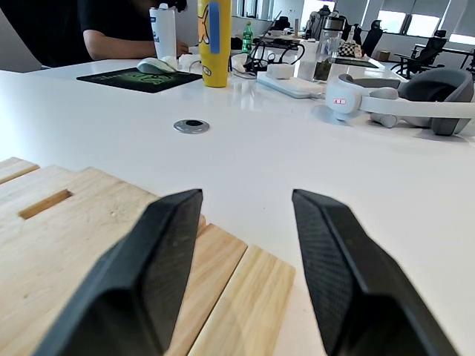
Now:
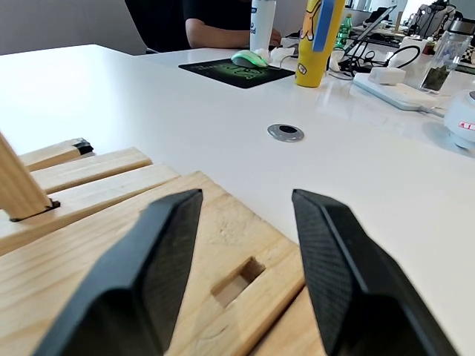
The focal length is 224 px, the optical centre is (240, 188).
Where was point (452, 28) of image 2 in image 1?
[325, 26]
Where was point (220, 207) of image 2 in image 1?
[111, 193]
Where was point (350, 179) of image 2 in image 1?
[249, 155]
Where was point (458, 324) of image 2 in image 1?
hidden
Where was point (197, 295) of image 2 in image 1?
[81, 270]
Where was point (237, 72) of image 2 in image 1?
[143, 79]
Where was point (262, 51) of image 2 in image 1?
[169, 58]
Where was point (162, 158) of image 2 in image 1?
[55, 164]
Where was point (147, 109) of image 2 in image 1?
[37, 121]
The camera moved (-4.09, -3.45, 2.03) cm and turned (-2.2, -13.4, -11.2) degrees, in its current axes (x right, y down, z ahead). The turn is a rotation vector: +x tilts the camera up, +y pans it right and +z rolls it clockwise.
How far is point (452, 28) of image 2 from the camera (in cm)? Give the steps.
Same point in image 1: (325, 26)
Lens distortion: too large to triangulate
Estimated depth ≈ 57.3 cm
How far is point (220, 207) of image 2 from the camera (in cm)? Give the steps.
Same point in image 1: (111, 193)
Lens distortion: small
Corrected for the turn = (111, 193) rotated by (2.2, 13.4, 11.2) degrees = (175, 166)
Parallax in x = 175 − 220 = -45 px
Pixels from centre = 175 − 240 = -65 px
Depth = (focal length × move right − pixels from centre × move ahead) / parallax = (224 × (-4.09) − (-65) × 2.03) / (-45) = (-916.16 − (-131.95)) / (-45) = -784.21 / (-45) = 17.4 cm
